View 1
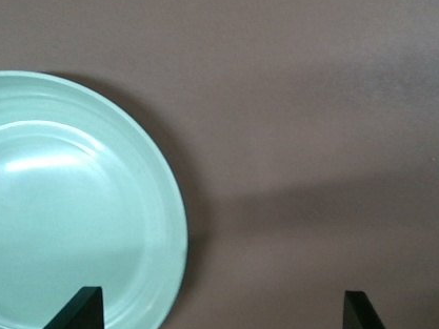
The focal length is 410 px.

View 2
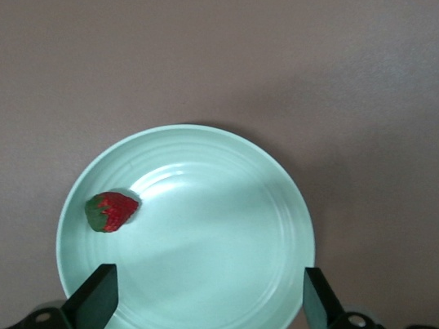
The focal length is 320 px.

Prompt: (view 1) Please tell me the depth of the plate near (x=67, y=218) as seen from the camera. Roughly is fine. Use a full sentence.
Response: In camera coordinates, the plate near (x=67, y=218) has a depth of 275mm.

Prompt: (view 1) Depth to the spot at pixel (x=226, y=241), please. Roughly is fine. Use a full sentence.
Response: Seen from the camera, the spot at pixel (x=226, y=241) lies at a depth of 276mm.

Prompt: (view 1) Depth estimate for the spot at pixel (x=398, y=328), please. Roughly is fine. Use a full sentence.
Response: Measured from the camera, the spot at pixel (x=398, y=328) is 281mm away.

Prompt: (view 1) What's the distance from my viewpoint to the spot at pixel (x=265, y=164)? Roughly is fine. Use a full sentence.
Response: The z-distance from the camera to the spot at pixel (x=265, y=164) is 269mm.

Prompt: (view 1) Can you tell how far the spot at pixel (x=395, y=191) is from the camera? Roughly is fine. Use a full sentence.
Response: The camera sees the spot at pixel (x=395, y=191) at a depth of 268mm.

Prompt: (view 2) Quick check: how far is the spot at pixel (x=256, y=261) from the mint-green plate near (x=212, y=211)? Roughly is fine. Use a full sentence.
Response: The vector from the spot at pixel (x=256, y=261) to the mint-green plate near (x=212, y=211) has a length of 57mm.

